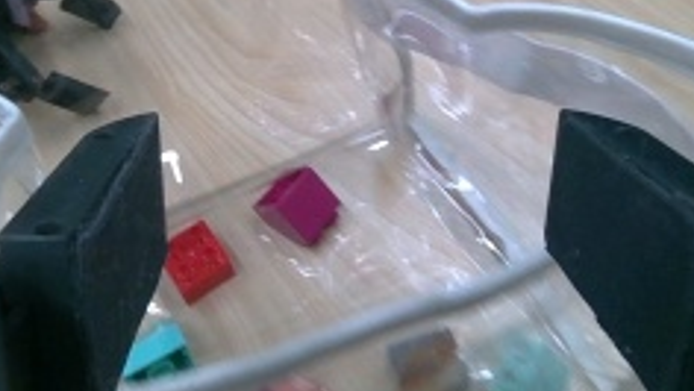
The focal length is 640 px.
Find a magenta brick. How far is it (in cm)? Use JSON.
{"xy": [295, 207], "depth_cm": 34.5}
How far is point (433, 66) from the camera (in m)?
0.433
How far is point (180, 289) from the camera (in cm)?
33.2
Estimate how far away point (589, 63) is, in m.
0.222
